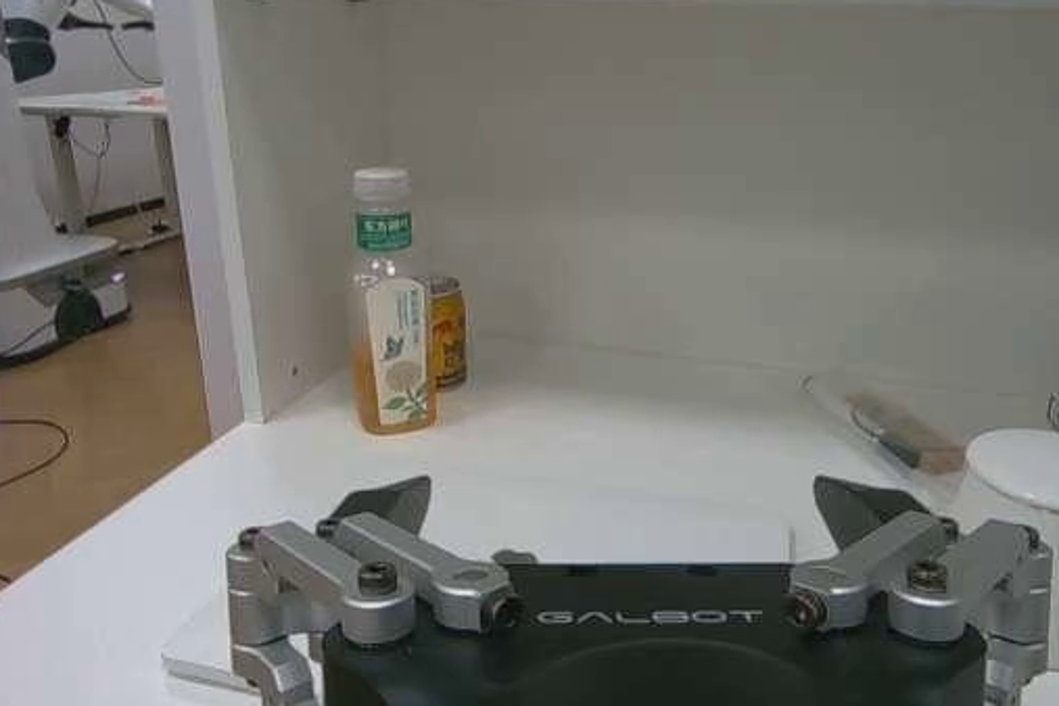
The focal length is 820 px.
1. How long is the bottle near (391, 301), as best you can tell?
approximately 205 millimeters
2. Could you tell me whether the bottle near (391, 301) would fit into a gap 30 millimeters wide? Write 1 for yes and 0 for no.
0
